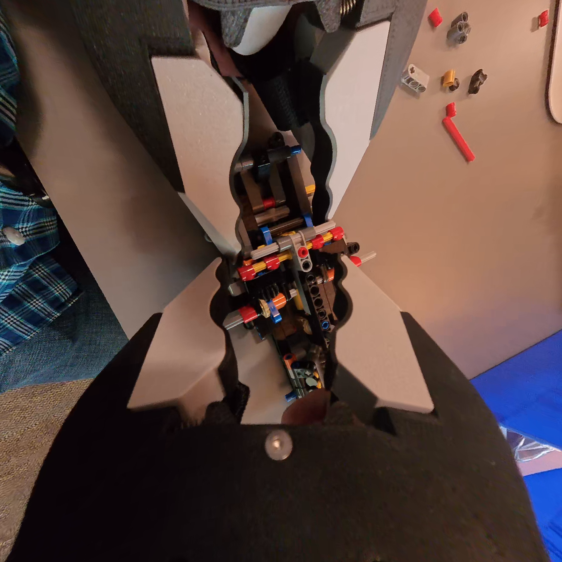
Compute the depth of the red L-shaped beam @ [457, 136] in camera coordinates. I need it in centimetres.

19.9

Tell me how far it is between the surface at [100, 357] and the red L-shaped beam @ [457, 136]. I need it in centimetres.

42.6

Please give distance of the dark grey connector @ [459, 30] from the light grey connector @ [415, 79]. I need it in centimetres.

6.0

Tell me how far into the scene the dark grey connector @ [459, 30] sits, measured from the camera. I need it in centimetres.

18.1

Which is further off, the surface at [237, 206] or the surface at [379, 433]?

surface at [237, 206]

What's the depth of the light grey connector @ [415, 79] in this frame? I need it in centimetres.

17.2

